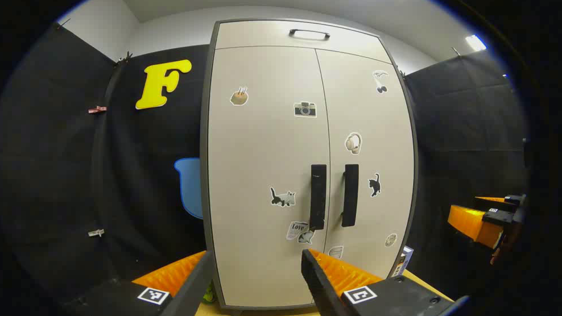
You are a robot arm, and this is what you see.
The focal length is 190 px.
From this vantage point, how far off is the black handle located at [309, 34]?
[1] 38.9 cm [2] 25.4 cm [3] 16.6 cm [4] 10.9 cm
[1]
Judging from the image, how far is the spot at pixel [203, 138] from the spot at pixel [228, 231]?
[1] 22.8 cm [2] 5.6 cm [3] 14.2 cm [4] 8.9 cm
[1]
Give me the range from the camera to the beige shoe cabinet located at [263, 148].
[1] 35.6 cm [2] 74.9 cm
[1]
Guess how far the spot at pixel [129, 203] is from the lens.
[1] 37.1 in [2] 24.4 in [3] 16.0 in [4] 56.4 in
[2]
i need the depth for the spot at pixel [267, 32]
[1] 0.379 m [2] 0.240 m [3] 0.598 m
[1]
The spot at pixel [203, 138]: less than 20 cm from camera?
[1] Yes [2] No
[2]
